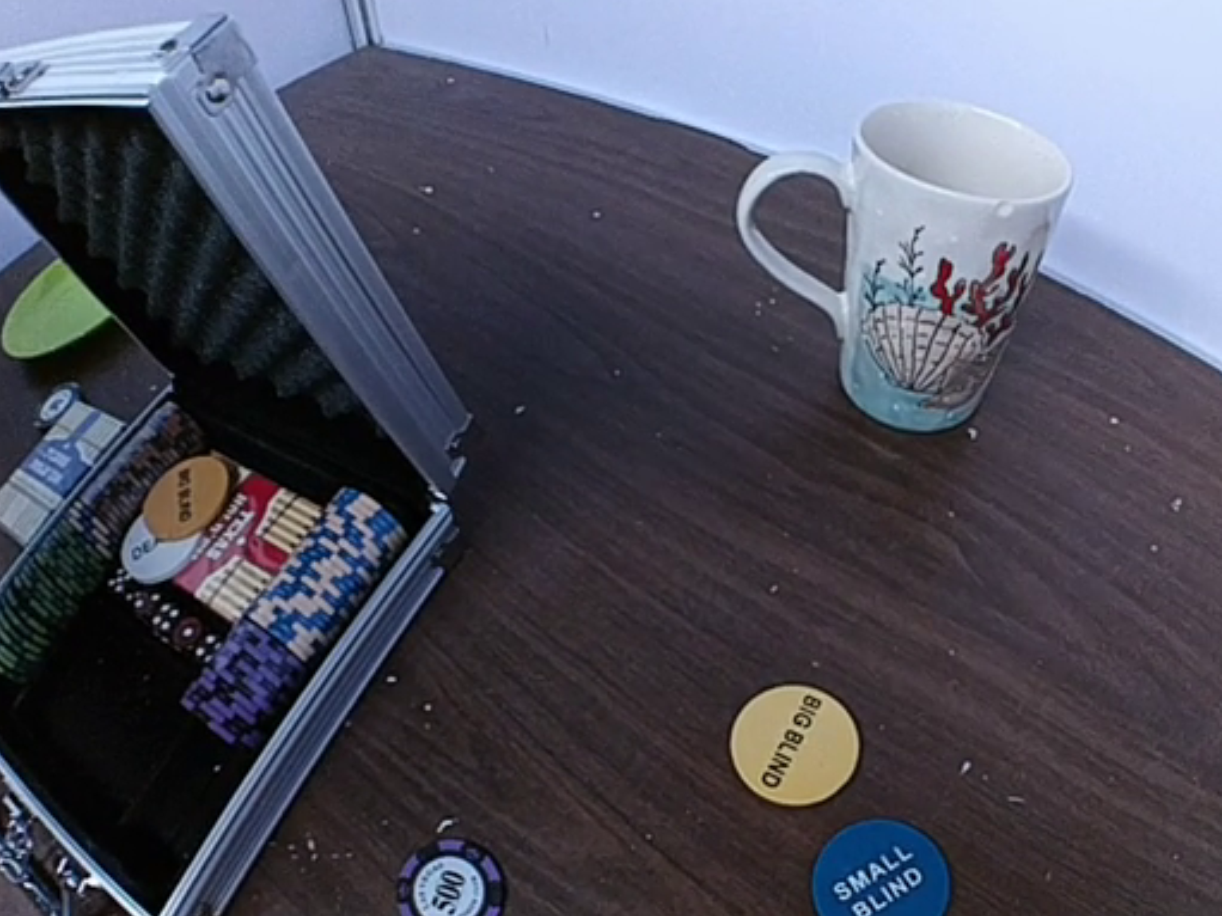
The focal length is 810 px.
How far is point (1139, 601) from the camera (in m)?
0.34
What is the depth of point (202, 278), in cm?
24.0
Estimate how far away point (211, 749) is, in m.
0.28
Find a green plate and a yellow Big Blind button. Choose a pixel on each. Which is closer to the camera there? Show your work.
Green plate: pixel (49, 307), depth ≈ 44.9 cm
Yellow Big Blind button: pixel (797, 747), depth ≈ 29.4 cm
Comparison: 29.4 < 44.9
Answer: yellow Big Blind button
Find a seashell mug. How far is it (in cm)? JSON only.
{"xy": [936, 257], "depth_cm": 29.7}
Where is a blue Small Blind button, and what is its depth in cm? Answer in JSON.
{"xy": [881, 886], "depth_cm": 26.4}
